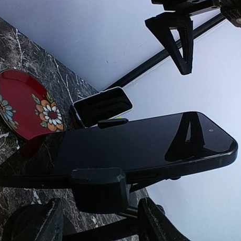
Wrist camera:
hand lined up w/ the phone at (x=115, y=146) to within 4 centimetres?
yep
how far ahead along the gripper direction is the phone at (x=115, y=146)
The phone at (x=115, y=146) is 30 millimetres ahead.
